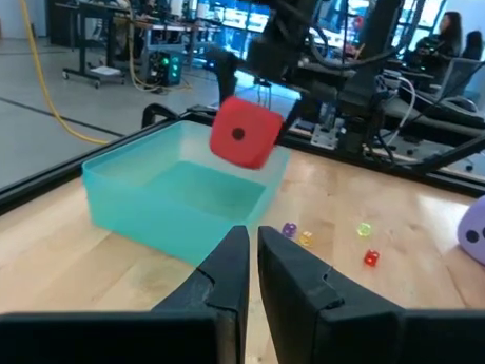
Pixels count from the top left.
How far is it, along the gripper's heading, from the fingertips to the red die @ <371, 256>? Roughly 24.5 cm.
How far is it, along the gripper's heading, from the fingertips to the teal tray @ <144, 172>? Roughly 35.4 cm.
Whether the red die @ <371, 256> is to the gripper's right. yes
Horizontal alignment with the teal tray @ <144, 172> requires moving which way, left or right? Left, no doubt.
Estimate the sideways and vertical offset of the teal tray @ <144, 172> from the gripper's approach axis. It's 11.7 cm left and 10.0 cm down.
